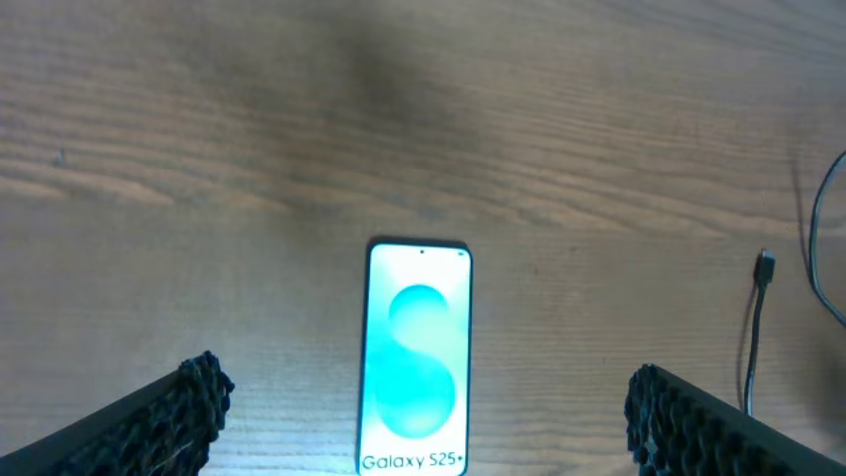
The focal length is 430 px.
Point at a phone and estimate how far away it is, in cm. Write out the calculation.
Position in the image: (418, 288)
Endpoints: (362, 356), (468, 360)
Apparent size = √((468 − 362)² + (360 − 356)²) = 106 px
True size ≈ 7.3 cm
Depth = focal length × true size ÷ apparent size = 430 × 7.3 ÷ 106 = 29.6 cm
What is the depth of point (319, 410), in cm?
28.0
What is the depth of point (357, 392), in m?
0.288
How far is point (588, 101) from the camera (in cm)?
36.3
